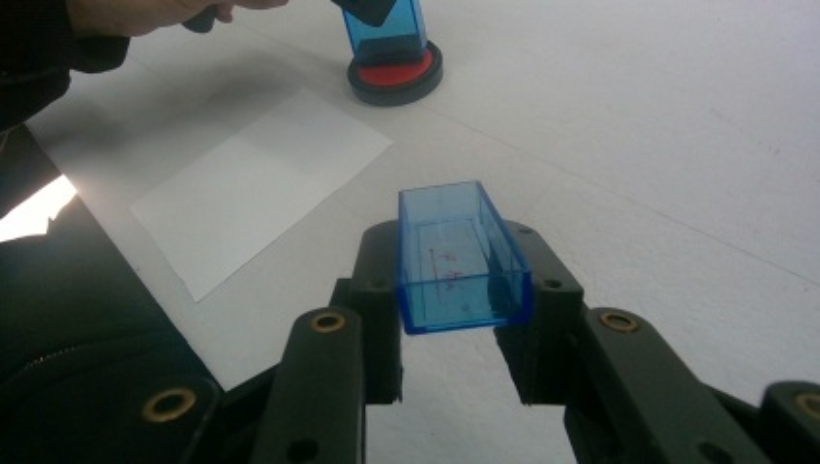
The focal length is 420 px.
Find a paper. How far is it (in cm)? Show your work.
Pixel: (221, 209)
Opposite edges: (165, 253), (340, 112)
Span in the image = √((340 − 165)² + (253 − 112)²) = 225 px
Actual span ≈ 14.4 cm
Depth = focal length × actual span / span in the image = 420 × 14.4 / 225 = 26.9 cm
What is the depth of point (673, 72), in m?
0.267
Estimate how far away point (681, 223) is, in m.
0.204
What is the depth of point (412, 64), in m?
0.295
